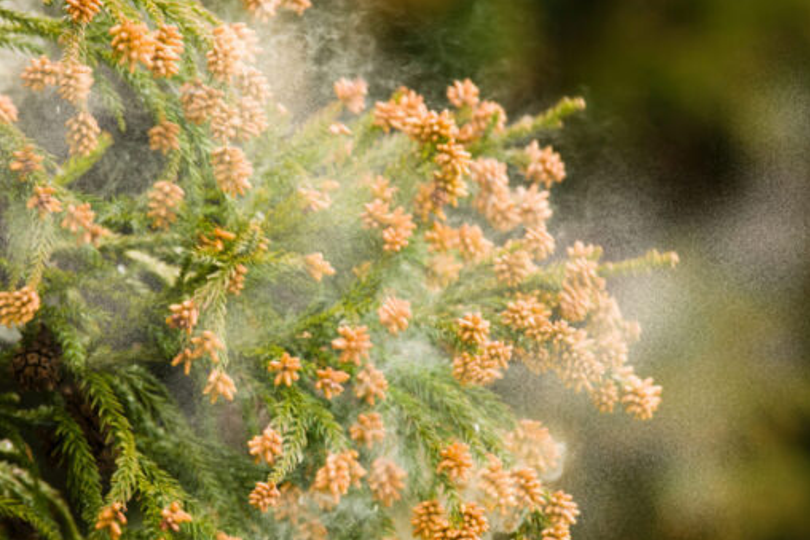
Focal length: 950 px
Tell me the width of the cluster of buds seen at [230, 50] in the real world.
1.3 cm
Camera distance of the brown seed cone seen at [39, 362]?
32.3 cm
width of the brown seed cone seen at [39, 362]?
1.6 cm
